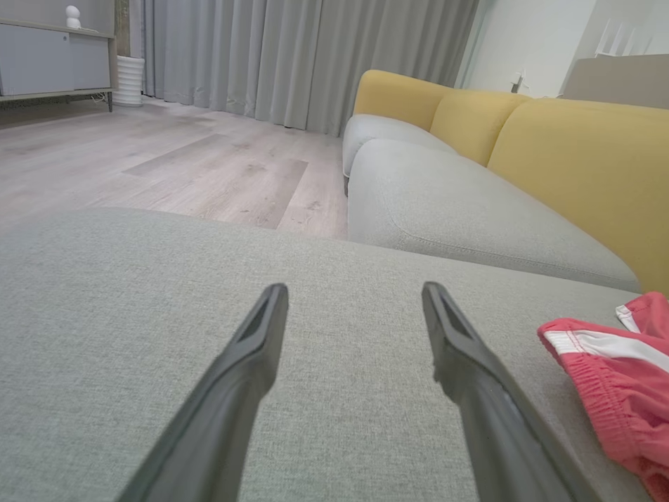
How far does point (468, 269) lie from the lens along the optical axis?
1.361ft

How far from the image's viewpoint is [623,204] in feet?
2.585

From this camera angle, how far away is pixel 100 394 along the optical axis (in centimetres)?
18.4

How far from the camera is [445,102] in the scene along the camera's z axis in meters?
2.450

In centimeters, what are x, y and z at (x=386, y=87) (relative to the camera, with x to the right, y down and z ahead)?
(39.3, -124.0, 263.0)

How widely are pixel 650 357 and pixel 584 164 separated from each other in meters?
0.990

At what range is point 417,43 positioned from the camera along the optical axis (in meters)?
3.283

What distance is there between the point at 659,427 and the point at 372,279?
0.232m

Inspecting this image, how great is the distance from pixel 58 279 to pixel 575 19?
7.507ft

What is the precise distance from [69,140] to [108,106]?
1.143m

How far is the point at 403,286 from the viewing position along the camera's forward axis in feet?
1.109

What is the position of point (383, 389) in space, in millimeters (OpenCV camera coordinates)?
(31, 89, 215)

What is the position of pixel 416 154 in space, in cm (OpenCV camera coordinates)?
(29.2, -34.5, 122.6)

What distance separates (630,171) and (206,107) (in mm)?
3657

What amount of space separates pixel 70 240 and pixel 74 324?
143mm

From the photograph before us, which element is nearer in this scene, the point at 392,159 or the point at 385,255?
the point at 385,255

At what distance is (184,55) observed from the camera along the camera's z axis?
3.374 meters

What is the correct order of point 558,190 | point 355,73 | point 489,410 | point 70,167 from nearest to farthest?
point 489,410, point 558,190, point 70,167, point 355,73

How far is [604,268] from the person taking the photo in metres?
0.640

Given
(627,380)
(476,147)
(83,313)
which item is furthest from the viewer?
(476,147)

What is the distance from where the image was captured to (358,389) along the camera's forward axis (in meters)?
0.212

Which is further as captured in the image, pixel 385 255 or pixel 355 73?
pixel 355 73

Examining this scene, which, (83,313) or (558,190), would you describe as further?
(558,190)
